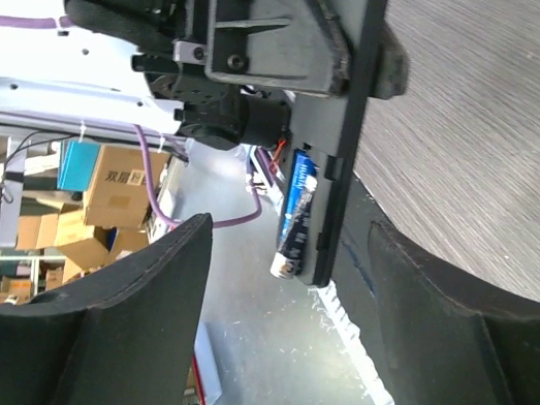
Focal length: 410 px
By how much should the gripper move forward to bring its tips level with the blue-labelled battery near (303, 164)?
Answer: 2.2cm.
